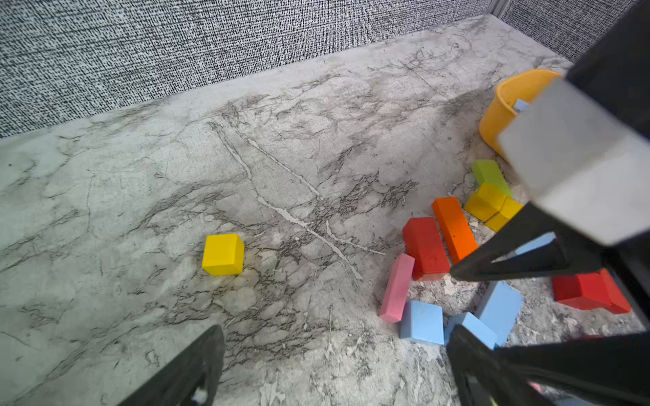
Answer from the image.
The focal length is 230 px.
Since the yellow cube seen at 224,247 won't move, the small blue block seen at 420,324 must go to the left in the image to meet it.
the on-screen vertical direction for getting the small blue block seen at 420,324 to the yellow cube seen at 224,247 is up
